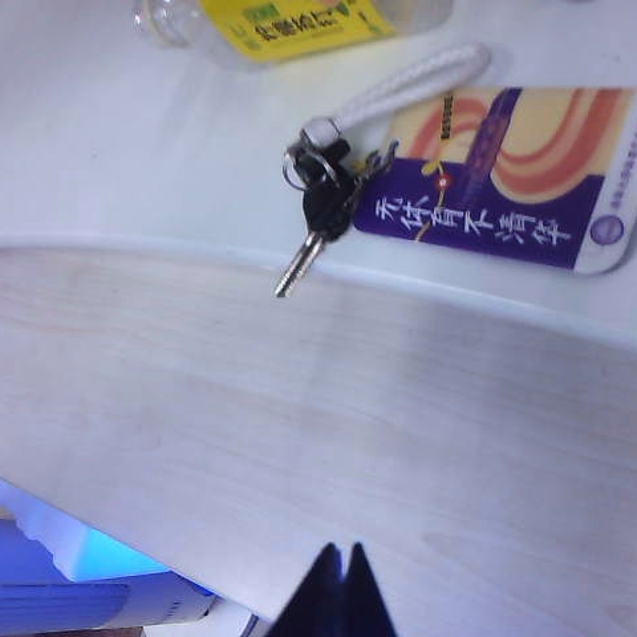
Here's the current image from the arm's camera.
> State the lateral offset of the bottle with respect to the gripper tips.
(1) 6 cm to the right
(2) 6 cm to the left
(2)
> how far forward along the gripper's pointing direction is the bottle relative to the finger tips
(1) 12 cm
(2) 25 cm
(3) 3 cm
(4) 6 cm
(2)
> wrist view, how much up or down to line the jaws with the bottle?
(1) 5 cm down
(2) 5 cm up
(2)
